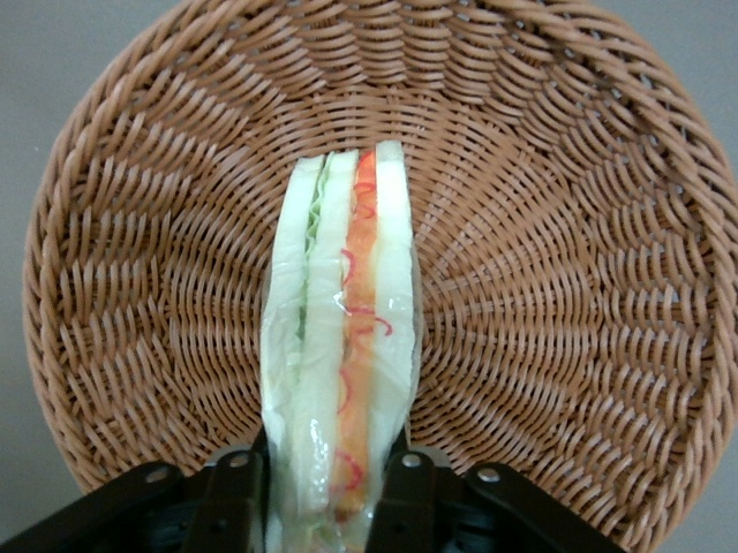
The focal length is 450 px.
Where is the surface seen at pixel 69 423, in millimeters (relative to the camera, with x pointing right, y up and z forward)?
(-132, -62, 194)

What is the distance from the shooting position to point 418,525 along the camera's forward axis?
3.41 inches

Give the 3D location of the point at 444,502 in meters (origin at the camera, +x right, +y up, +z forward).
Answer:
(0.017, -0.052, 0.106)

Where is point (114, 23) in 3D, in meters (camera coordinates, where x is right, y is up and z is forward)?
(-0.126, 0.126, 0.217)

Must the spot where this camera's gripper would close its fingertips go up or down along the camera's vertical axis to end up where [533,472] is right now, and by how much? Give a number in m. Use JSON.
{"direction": "down", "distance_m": 0.043}

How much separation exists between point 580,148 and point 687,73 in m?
0.075

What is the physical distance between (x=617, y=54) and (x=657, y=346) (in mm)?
119

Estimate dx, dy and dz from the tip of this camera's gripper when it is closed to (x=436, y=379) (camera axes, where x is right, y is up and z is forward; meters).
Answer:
(0.044, 0.004, 0.061)

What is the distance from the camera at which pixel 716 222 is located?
160 mm

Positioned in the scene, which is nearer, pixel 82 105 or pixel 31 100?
pixel 82 105

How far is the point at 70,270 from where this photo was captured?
192mm

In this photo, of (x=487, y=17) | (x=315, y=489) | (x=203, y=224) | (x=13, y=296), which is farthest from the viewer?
(x=13, y=296)

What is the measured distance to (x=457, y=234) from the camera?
0.212 meters

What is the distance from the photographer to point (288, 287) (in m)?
0.149

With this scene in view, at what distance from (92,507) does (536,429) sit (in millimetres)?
194

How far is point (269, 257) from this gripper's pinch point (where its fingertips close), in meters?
0.095

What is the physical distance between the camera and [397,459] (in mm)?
118

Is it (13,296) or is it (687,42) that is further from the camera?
(13,296)

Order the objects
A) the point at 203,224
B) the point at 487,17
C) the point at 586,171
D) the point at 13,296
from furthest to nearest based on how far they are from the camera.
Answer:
the point at 13,296
the point at 203,224
the point at 586,171
the point at 487,17

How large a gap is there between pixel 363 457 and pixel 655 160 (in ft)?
0.491

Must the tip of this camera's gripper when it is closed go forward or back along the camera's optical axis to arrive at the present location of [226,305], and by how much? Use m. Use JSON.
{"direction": "forward", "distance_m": 0.061}

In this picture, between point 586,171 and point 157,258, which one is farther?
point 157,258

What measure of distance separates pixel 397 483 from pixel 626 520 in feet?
0.468

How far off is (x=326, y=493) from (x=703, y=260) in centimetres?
16.1

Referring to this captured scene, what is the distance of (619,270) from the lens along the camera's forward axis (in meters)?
0.203

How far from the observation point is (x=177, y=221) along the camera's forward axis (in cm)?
22.0

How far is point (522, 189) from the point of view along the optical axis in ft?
0.673
